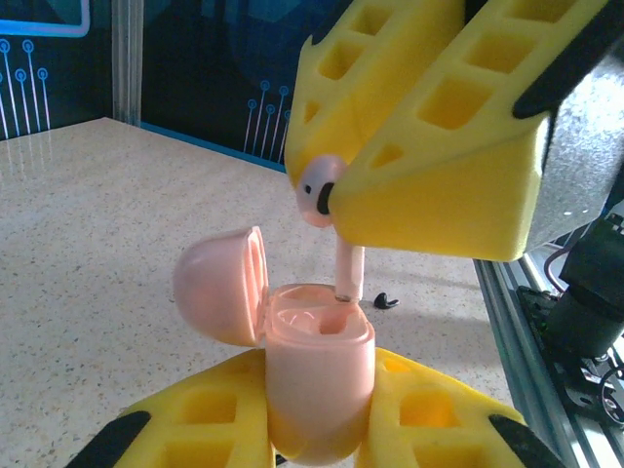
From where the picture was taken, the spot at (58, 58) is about 0.596 m away.
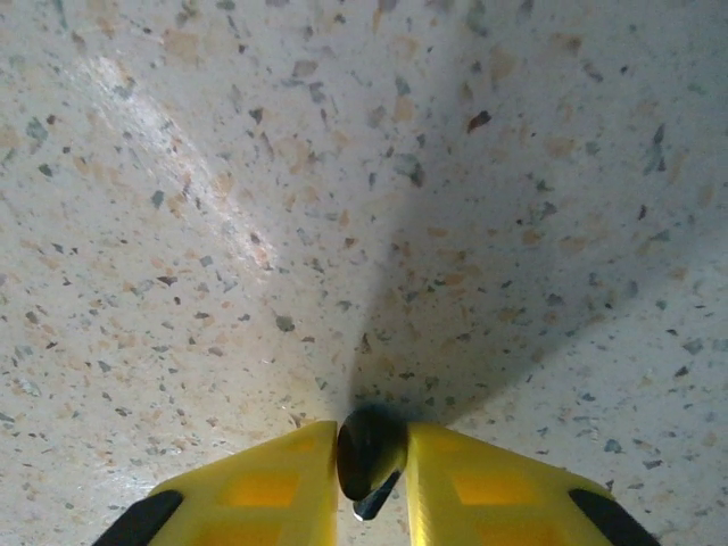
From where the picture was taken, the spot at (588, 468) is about 0.094 m away.
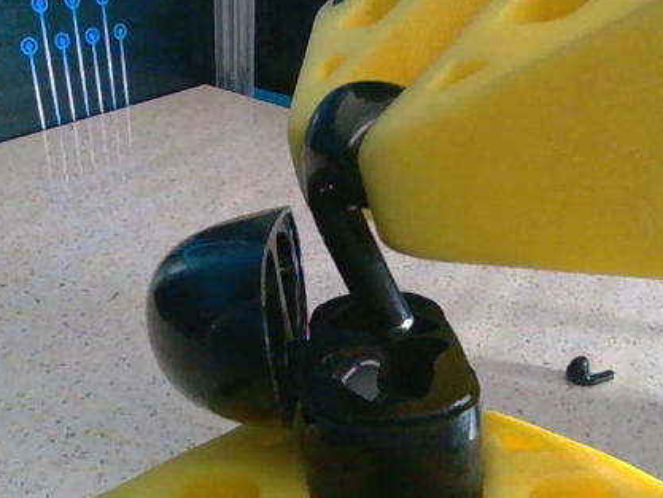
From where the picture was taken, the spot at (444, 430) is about 0.061 m away.
